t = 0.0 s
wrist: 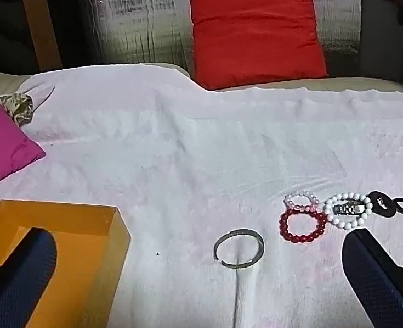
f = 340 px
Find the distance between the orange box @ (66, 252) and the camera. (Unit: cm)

42.6

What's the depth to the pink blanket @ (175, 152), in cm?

62.5

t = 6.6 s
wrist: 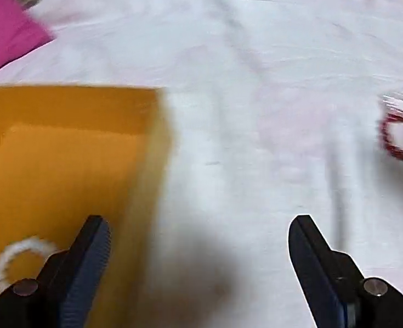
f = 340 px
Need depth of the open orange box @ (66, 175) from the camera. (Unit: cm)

28.8

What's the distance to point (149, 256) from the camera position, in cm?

24.5

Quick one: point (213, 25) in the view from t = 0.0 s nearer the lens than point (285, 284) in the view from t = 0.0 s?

No

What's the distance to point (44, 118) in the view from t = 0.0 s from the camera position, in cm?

77.1

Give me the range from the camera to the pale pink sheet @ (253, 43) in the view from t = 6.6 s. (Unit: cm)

42.1

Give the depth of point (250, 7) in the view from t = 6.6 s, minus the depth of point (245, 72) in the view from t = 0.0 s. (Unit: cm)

-43.9

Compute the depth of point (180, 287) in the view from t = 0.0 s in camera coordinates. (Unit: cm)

38.5

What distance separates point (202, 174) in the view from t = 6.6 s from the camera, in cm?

29.4

